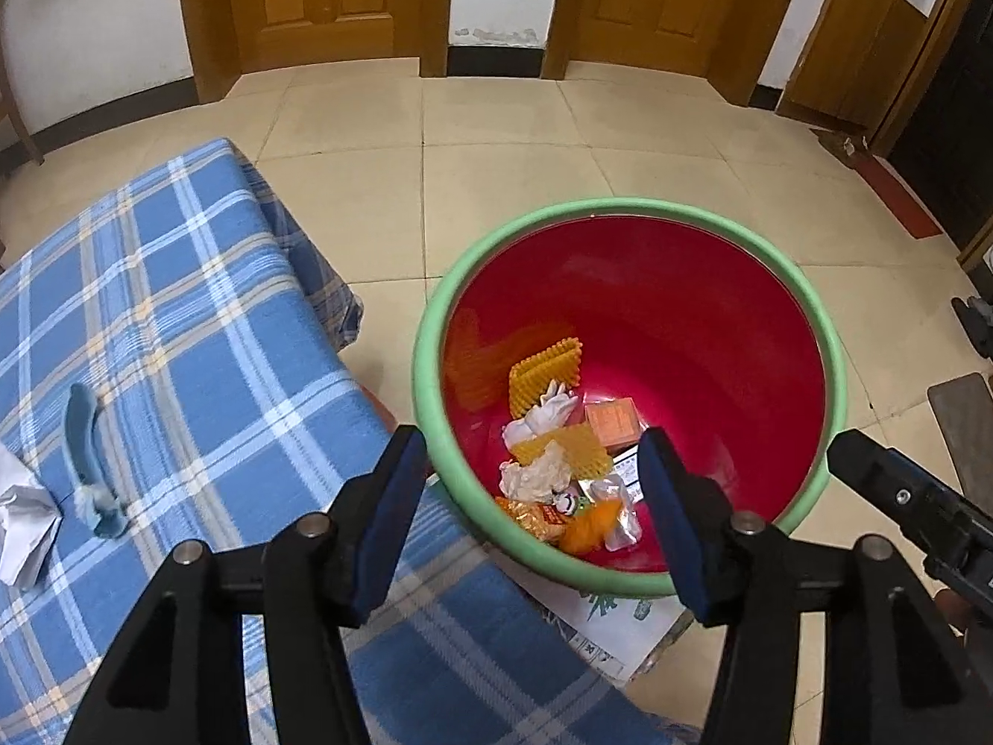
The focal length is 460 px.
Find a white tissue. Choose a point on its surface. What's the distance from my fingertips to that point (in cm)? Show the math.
Where the fingertips would meet: at (536, 437), depth ≈ 13.1 cm
White tissue: at (549, 415), depth ≈ 42.8 cm
Forward = object depth - fingertip depth = 42.8 - 13.1 = 29.7 cm
Right of the fingertips ≈ 1.2 cm
Down from the fingertips ≈ 5.7 cm
Total distance = √(forward² + right² + down²) = √(29.7² + 1.2² + 5.7²) = 30.3 cm
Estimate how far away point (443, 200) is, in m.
1.070
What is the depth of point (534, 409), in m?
0.431
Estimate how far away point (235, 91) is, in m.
1.312
